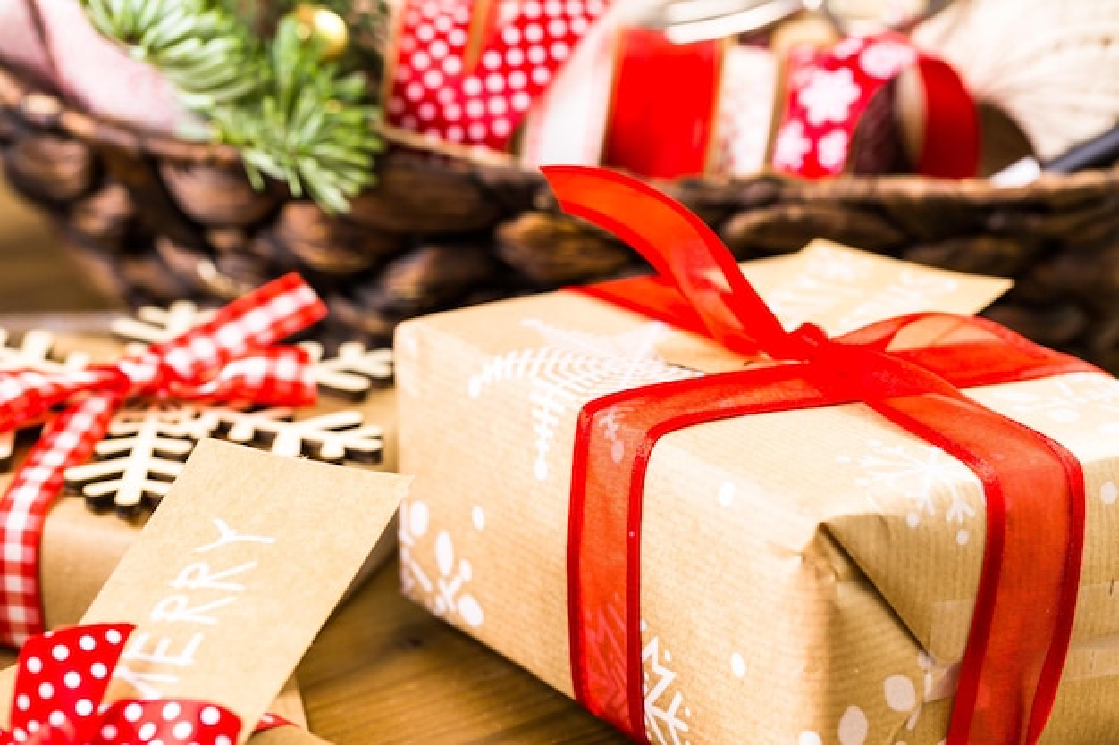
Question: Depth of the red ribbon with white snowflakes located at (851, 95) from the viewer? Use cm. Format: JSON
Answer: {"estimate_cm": 87.2}

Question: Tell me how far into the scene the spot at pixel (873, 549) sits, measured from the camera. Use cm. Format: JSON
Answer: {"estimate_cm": 58.5}

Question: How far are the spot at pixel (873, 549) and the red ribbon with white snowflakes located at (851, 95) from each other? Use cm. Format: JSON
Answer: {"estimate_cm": 33.2}

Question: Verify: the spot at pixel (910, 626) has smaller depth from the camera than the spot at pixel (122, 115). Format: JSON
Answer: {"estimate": true}

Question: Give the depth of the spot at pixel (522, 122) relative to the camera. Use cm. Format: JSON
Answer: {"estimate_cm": 87.6}

